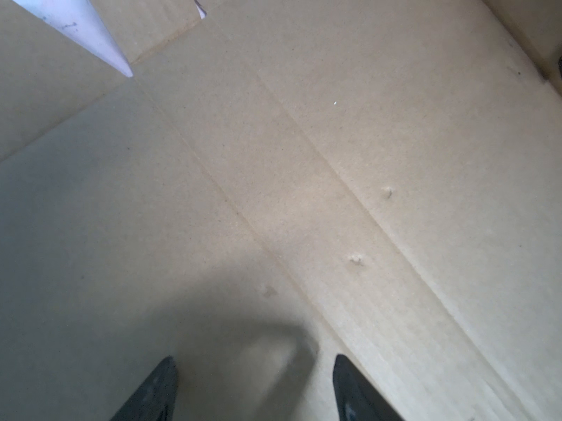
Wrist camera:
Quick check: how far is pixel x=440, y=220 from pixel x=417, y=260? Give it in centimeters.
2.6 cm
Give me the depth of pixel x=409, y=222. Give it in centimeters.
13.3 cm
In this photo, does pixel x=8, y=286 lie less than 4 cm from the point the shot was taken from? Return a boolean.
false
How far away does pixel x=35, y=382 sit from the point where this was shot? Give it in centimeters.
7.7 cm
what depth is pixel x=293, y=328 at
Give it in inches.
4.2 in
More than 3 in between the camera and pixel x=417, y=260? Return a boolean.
true
